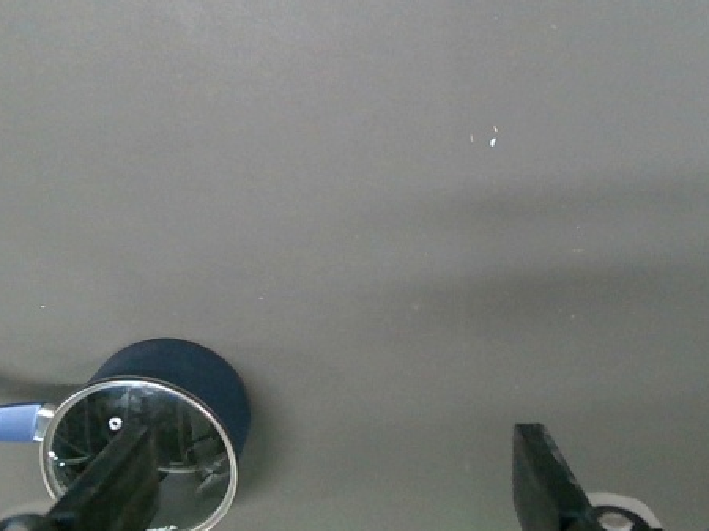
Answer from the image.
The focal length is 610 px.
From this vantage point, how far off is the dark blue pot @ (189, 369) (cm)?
56.5 cm
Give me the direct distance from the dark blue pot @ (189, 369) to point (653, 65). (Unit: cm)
48.2 cm
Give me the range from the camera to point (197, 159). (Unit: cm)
53.8 cm
